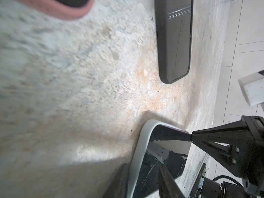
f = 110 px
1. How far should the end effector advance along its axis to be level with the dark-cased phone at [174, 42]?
Approximately 7 centimeters.
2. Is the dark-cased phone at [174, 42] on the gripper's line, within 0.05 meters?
no
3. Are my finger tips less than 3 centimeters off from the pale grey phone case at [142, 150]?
yes
